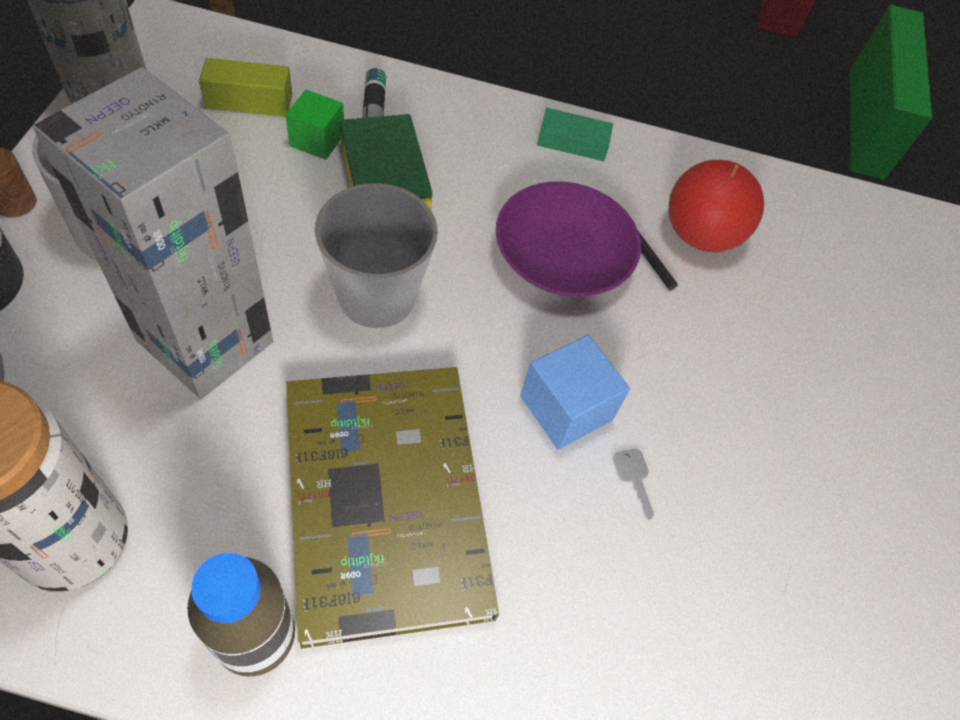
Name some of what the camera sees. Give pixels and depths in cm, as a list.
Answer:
- box [164,224]: 40.5 cm
- key [635,475]: 54.3 cm

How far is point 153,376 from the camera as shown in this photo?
1.789 ft

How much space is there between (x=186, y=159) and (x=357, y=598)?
0.26 meters

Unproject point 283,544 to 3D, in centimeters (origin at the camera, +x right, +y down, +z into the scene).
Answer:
(-12.2, 11.5, 49.5)

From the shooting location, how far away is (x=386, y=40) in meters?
2.16

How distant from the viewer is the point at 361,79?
28.42 inches

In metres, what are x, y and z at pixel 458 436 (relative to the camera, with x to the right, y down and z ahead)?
(-0.014, 0.051, 0.527)

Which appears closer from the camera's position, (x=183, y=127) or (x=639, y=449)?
(x=183, y=127)

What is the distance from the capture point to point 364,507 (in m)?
0.49

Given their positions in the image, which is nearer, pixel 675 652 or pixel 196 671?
pixel 196 671

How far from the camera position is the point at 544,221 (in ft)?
2.13

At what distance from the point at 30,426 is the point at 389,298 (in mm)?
242

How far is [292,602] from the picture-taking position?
1.567 feet

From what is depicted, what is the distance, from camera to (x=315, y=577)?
0.47m

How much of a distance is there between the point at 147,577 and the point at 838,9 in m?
2.68

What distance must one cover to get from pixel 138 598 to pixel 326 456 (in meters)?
0.14

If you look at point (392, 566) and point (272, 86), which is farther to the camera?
point (272, 86)

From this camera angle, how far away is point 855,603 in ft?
1.69
